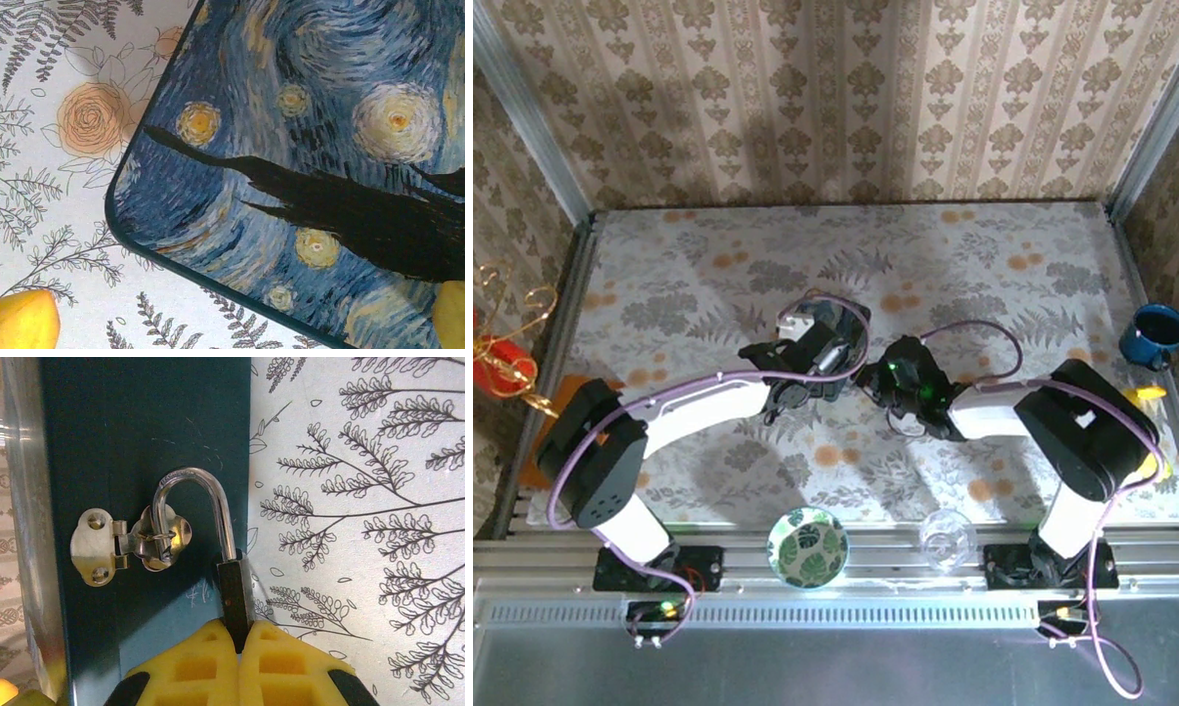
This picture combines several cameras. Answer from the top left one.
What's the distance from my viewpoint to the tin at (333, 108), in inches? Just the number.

5.2

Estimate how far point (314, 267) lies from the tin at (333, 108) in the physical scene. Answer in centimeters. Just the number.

5.5

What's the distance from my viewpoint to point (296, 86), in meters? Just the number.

0.136

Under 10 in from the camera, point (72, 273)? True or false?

True

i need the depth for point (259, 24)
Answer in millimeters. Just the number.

141

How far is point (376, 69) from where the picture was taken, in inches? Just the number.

5.2

